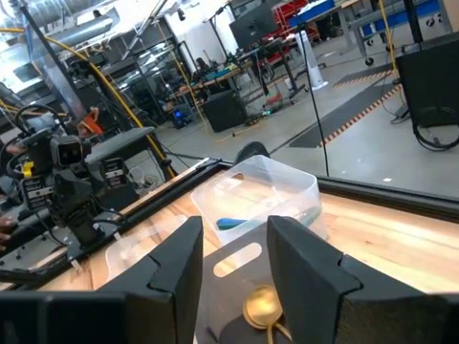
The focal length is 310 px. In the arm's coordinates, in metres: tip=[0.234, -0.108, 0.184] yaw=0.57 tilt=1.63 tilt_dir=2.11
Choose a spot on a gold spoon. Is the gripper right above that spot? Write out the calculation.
Gold spoon: at (262, 309)
Where the gripper would land: below the image
Offset right in the image ≈ -0.036 m
Offset up in the image ≈ 0.169 m
Image right, in the arm's axes = (cos(yaw), sin(yaw)) = (cos(0.57), sin(0.57)) = (0.842, 0.540)
Image up, in the arm's axes = (-sin(yaw), cos(yaw)) = (-0.540, 0.842)
Move = offset right * image right + offset up * image up = -0.036 * (0.842, 0.540) + 0.169 * (-0.540, 0.842) = (-0.122, 0.123) m
Target = tip + move = (0.234, -0.108) + (-0.122, 0.123) = (0.112, 0.015) m
Distance to move = sqrt((-0.122)^2 + 0.123^2) = 0.173 m
Lined up (within 0.02 m)? 0.173 >= 0.02, so no
